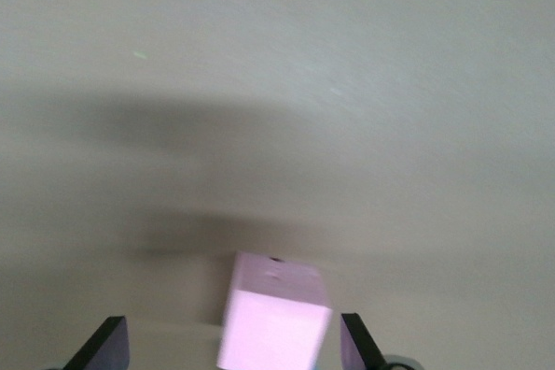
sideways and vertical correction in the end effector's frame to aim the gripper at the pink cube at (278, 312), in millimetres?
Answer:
Right: 24 mm, down: 25 mm
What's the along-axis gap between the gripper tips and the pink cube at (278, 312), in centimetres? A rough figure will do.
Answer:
About 6 cm
